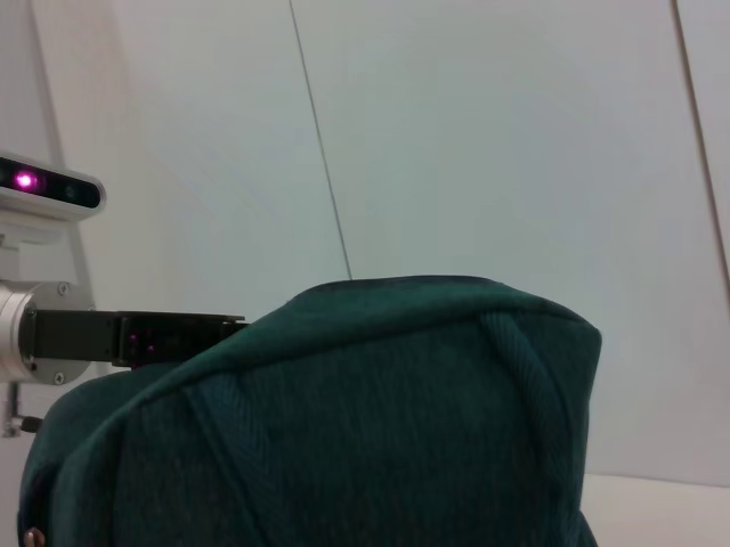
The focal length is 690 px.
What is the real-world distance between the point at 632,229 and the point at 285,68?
408 millimetres

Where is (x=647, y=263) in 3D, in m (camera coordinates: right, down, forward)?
(0.200, -0.009, 0.506)

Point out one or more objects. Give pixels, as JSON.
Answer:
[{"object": "bag", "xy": [365, 423]}]

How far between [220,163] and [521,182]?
43.3 centimetres

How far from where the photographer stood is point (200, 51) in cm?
84.4

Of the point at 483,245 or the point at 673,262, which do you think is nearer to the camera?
the point at 673,262

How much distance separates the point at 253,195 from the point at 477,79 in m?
0.343

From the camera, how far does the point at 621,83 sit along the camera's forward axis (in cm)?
49.5

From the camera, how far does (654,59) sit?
477 millimetres

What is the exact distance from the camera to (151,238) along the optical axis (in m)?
1.026

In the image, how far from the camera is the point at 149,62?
3.053 ft

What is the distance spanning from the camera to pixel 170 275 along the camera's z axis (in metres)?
1.005

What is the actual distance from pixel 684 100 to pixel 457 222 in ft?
0.689

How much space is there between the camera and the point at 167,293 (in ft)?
3.350

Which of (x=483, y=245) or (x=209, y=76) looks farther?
(x=209, y=76)

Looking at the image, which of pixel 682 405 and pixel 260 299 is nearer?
pixel 682 405

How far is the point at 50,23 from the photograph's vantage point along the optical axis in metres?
1.138

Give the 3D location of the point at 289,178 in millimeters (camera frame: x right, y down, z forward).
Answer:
(-93, -109, 768)
